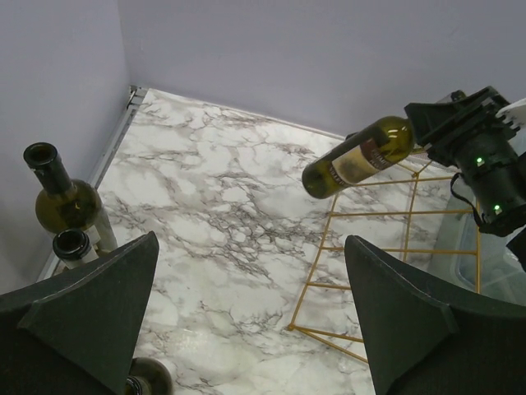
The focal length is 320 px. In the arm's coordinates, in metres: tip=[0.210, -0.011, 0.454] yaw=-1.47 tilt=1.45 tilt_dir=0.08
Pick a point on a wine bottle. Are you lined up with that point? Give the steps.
Wine bottle: at (74, 248)
Going straight down, the gripper lands at: (196, 360)
Error right in the picture ≈ -0.129 m
Error up in the picture ≈ 0.053 m
Picture right, in the arm's axes = (cos(yaw), sin(yaw)) = (cos(-1.47), sin(-1.47)) = (0.101, -0.995)
Picture up, in the arm's axes = (-sin(yaw), cos(yaw)) = (0.995, 0.101)
Move = error right × picture right + error up × picture up = -0.129 × (0.101, -0.995) + 0.053 × (0.995, 0.101) = (0.040, 0.134) m
Goal = tip + move = (0.210, -0.011) + (0.040, 0.134) = (0.250, 0.123) m
Length of the move = √(0.040² + 0.134²) = 0.140 m
Lined up (within 0.02 m)? 0.140 ≥ 0.02, so no
